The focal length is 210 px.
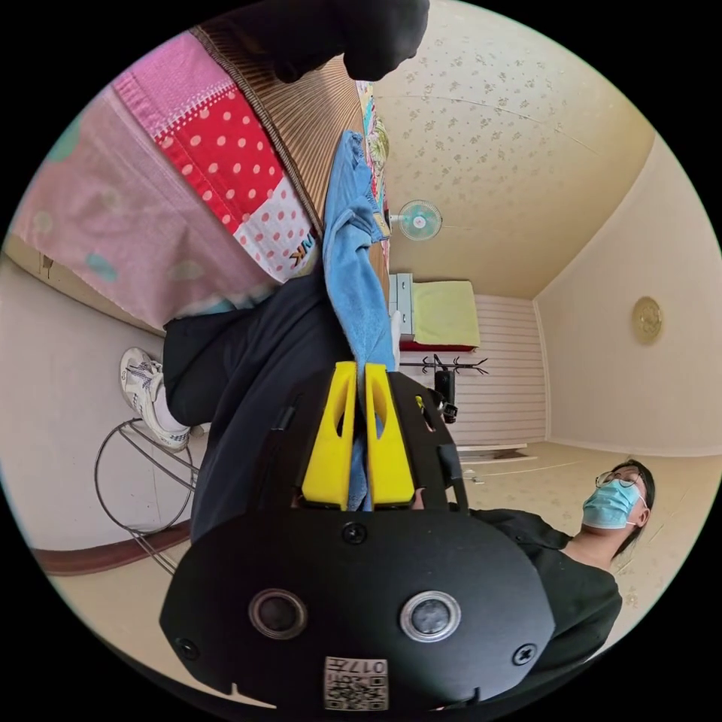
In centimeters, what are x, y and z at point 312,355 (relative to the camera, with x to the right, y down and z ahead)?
(-6.1, -1.6, 24.1)

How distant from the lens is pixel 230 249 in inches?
7.15

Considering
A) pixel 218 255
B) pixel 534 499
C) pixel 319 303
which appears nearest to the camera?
pixel 218 255

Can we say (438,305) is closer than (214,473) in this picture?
No

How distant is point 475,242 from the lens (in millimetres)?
2114

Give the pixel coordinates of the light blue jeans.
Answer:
(353, 248)

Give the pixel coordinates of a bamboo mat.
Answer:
[308, 113]

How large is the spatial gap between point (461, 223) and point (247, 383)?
2.624 metres

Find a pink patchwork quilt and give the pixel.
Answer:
[135, 203]

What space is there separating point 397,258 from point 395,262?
8.5 cm

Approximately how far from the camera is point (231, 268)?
0.696 feet

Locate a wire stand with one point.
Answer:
(128, 481)

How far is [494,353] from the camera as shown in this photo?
2.972 m

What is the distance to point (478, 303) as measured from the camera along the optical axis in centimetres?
312.5

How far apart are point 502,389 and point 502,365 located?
0.378 metres

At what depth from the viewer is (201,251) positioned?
0.556 ft

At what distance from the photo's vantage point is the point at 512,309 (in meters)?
3.016

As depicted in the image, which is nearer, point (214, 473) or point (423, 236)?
point (214, 473)

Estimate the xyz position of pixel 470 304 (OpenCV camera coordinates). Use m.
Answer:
(1.553, -0.945, 2.820)

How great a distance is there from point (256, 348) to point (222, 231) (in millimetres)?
139

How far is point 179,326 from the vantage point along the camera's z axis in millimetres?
287
